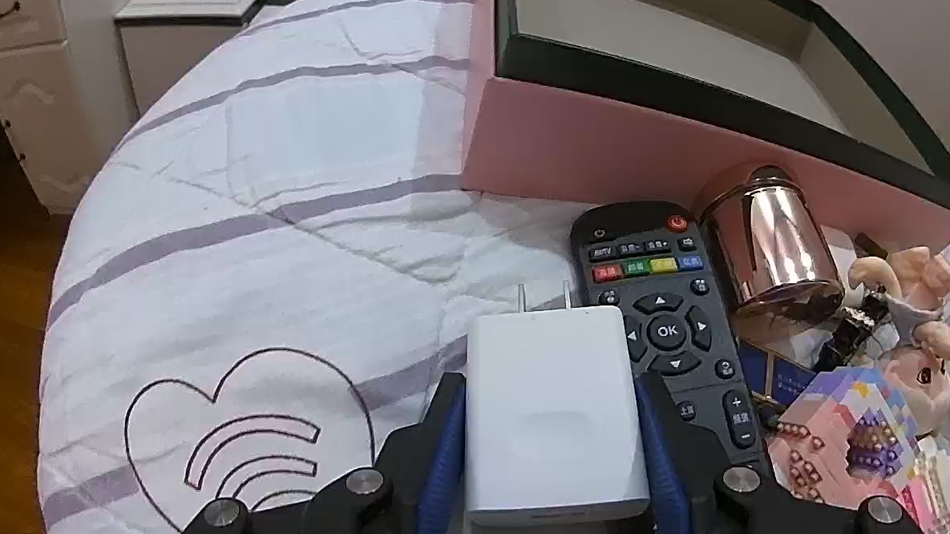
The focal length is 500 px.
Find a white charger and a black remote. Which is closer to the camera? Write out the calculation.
White charger: pixel (551, 414), depth ≈ 10.5 cm
Black remote: pixel (640, 256), depth ≈ 15.6 cm
Comparison: 10.5 < 15.6
Answer: white charger
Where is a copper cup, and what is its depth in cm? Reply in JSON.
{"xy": [766, 234], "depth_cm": 15.2}
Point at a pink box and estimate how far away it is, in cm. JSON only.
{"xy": [636, 64], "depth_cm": 13.4}
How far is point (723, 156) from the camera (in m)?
0.163
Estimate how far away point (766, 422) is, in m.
0.131
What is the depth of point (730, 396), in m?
0.126
